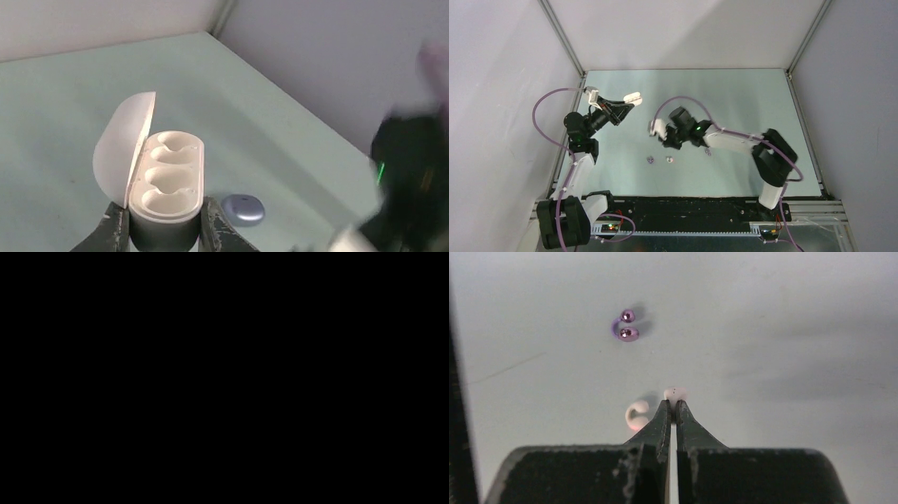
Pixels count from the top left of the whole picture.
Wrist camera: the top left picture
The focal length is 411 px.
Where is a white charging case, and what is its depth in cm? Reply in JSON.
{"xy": [170, 175], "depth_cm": 13.7}
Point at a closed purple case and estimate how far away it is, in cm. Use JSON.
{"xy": [243, 208], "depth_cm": 55.2}
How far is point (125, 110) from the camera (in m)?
0.150
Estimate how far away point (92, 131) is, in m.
0.591
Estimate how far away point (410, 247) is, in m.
0.261
